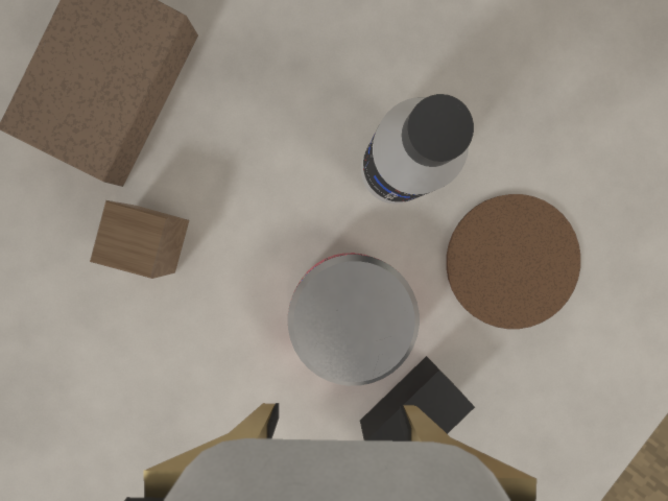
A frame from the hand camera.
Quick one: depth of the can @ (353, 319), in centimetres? Roughly 24.0 cm from the viewpoint.
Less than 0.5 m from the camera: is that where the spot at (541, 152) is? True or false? true
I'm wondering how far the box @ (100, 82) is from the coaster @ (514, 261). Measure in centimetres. About 30.0 cm apart.
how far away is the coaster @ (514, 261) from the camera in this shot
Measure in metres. The depth is 0.274 m.
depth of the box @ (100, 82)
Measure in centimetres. Around 23.9 cm.
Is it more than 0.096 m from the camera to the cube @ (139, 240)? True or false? true
